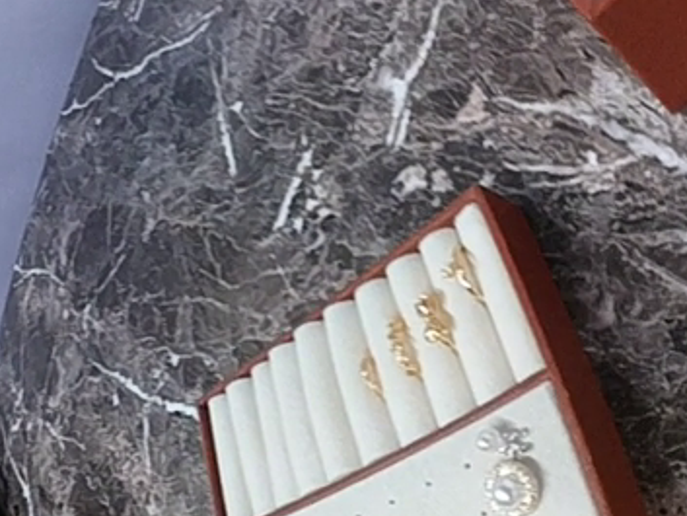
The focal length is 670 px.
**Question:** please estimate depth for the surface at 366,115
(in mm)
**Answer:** Around 272 millimetres.

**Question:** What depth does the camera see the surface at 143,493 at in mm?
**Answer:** It's roughly 335 millimetres from the lens.

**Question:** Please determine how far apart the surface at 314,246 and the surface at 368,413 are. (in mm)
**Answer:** That's roughly 94 millimetres.

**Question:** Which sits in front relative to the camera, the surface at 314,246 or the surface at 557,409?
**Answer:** The surface at 557,409, I think.

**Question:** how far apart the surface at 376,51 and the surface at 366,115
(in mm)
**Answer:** It comes to 30 millimetres.

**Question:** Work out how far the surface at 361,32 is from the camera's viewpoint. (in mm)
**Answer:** I'd estimate 289 millimetres.

